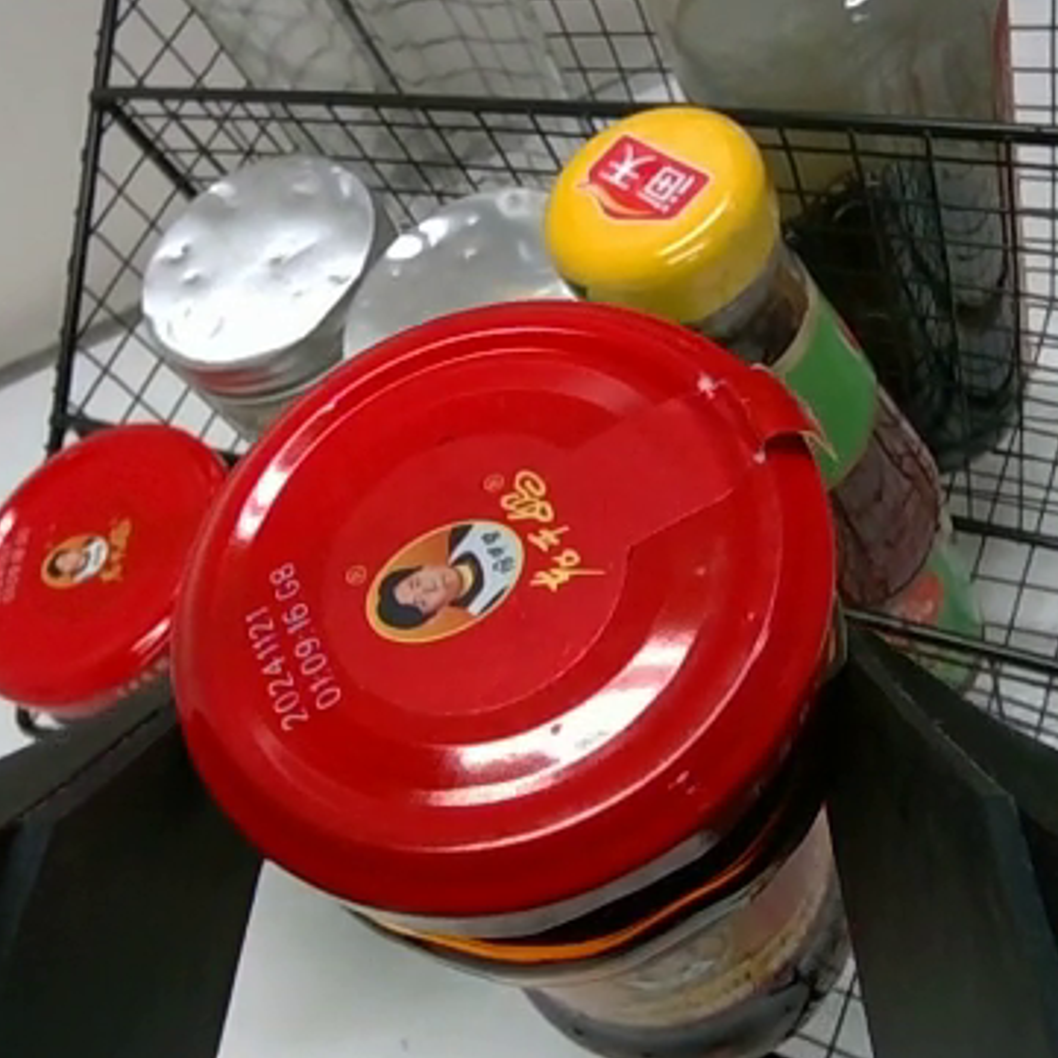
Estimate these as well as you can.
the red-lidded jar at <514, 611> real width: 58 mm
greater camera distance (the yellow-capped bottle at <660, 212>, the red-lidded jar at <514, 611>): The yellow-capped bottle
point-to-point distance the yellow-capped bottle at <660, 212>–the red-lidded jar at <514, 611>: 75 mm
